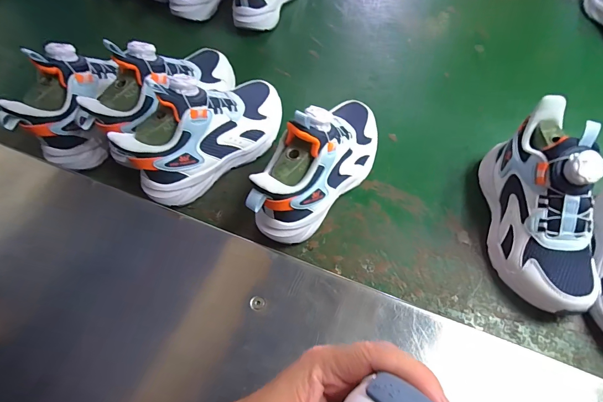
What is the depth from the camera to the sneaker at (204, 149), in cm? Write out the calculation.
Edge pixels: (106, 134), (277, 134)
Physical size parallel to the image plane ≈ 20.1 cm
Apparent size = 277 − 106 = 171 px
Focal length ≈ 330 px
Depth = focal length × physical size / apparent size = 330 × 20.1 / 171 = 38.8 cm
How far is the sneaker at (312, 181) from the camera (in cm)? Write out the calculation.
Edge pixels: (364, 103), (259, 231)
Physical size parallel to the image plane ≈ 18.5 cm
Apparent size = √((364 − 259)² + (231 − 103)²) = 166 px
Depth = focal length × physical size / apparent size = 330 × 18.5 / 166 = 36.8 cm
